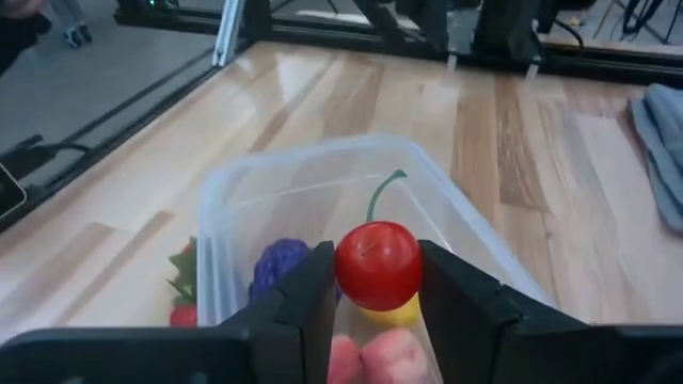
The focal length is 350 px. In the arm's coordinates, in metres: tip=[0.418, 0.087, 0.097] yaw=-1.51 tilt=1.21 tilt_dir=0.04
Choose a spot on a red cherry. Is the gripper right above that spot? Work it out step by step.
Red cherry: pixel (379, 262)
Going straight down, the gripper lands at: (376, 254)
Offset right in the picture ~ -0.002 m
Offset up in the picture ~ -0.012 m
Picture right, in the arm's axes = (cos(yaw), sin(yaw)) = (cos(-1.51), sin(-1.51)) = (0.061, -0.998)
Picture up, in the arm's axes = (-sin(yaw), cos(yaw)) = (0.998, 0.061)
Move = offset right * picture right + offset up * picture up = -0.002 * (0.061, -0.998) + (-0.012) * (0.998, 0.061) = (-0.012, 0.001) m
Goal = tip + move = (0.418, 0.087) + (-0.012, 0.001) = (0.406, 0.088) m
Length of the move = sqrt((-0.012)**2 + 0.001**2) = 0.012 m
Lined up (within 0.02 m)? 0.012 < 0.02, so yes
